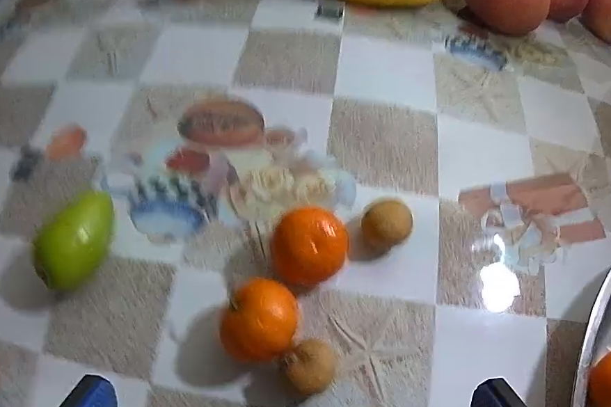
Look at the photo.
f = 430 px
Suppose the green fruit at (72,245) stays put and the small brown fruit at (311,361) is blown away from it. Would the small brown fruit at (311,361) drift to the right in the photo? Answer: yes
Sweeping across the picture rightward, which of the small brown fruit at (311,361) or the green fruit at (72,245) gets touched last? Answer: the small brown fruit
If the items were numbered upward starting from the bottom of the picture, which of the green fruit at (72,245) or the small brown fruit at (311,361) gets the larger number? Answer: the green fruit
